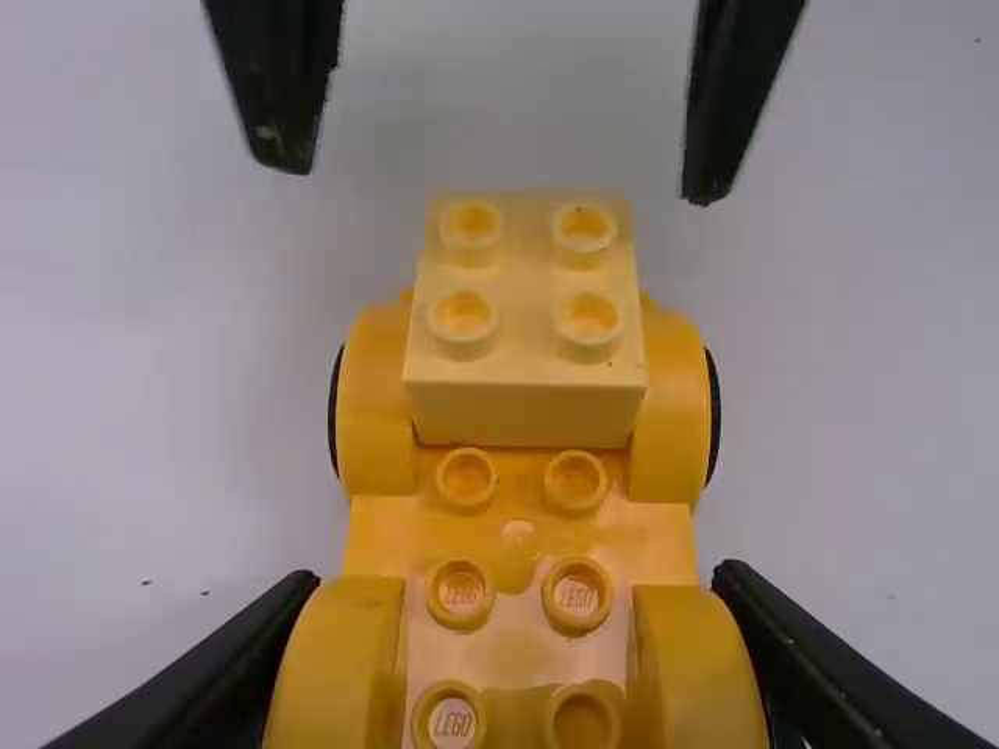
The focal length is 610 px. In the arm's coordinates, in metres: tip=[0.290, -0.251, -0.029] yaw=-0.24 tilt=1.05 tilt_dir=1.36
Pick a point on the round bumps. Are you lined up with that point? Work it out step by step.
Round bumps: at (578, 596)
Where the gripper would land if lowered vertically: (516, 601)
Gap right in the picture ≈ 0.010 m
Gap up in the picture ≈ -0.002 m
Picture right, in the arm's axes = (cos(yaw), sin(yaw)) = (cos(-0.24), sin(-0.24)) = (0.971, -0.238)
Picture up, in the arm's axes = (-sin(yaw), cos(yaw)) = (0.238, 0.971)
Move = gap right × picture right + gap up × picture up = 0.010 × (0.971, -0.238) + (-0.002) × (0.238, 0.971) = (0.009, -0.004) m
Goal = tip + move = (0.290, -0.251) + (0.009, -0.004) = (0.299, -0.255) m
Length of the move = √(0.009² + (-0.004)²) = 0.010 m
Lined up (within 0.02 m)? 0.010 < 0.02, so yes
